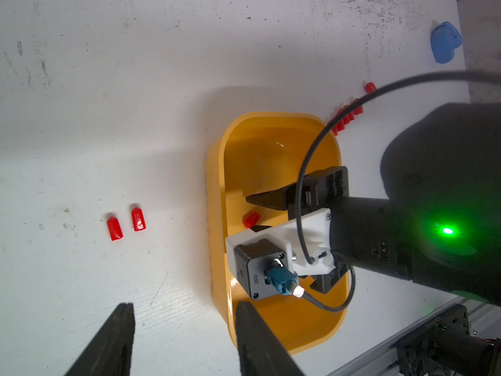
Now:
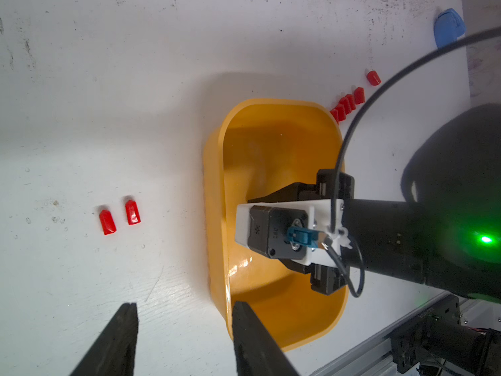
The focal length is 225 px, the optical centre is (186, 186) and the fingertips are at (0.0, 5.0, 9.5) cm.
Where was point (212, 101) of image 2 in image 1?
[213, 114]
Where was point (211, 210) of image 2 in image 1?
[212, 218]
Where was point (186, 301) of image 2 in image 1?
[190, 306]
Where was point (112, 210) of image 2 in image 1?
[119, 217]
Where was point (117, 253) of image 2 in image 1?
[123, 258]
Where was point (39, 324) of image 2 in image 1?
[49, 325]
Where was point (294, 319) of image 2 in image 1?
[296, 324]
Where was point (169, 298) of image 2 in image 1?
[173, 303]
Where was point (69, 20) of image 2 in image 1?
[81, 42]
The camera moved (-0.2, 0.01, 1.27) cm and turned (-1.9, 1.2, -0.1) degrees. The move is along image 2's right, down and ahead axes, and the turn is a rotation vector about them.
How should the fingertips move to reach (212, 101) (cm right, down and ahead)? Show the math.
Same point in image 1: (213, 114)
Lens distortion: small
Without the rotation = (213, 114) rotated by (1.9, -1.2, 0.1) degrees = (209, 106)
Shift in y = 106 − 101 = 5 px, too small to triangulate
Estimated depth ≈ 27.7 cm
Right of the camera ≈ 3.1 cm
Down from the camera ≈ -9.7 cm
From the fingertips = (right, down, depth) − fingertips = (3.1, -9.7, 27.7) − (0.0, 5.0, 9.5) = (3.1, -14.7, 18.2) cm
Would the fingertips close on that exact spot? no
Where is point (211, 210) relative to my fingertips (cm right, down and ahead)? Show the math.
Same point in image 1: (212, 218)
Lens distortion: small
Without the rotation = (212, 218) rotated by (1.9, -1.2, 0.1) degrees = (207, 210)
Shift in x = 207 − 211 = -4 px, too small to triangulate
Estimated depth ≈ 25.0 cm
Right of the camera = (x − centre x) × depth / focal length = (211 − 186) × 25.0 / 225 = 2.8 cm
Down from the camera = (y − centre y) × depth / focal length = (210 − 186) × 25.0 / 225 = 2.7 cm
From the fingertips = (right, down, depth) − fingertips = (2.8, 2.7, 25.0) − (0.0, 5.0, 9.5) = (2.8, -2.3, 15.5) cm
Would the fingertips close on that exact spot? no
